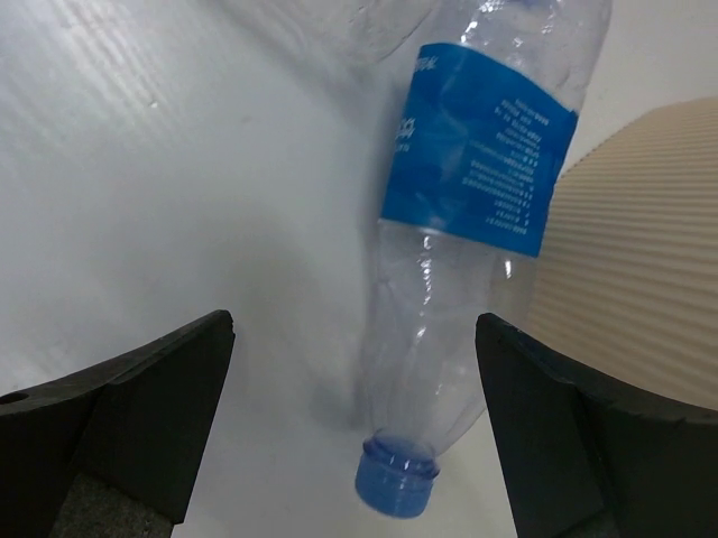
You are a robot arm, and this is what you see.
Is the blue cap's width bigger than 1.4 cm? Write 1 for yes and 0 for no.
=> 1
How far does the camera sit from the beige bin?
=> Roughly 17.6 cm from the viewpoint.
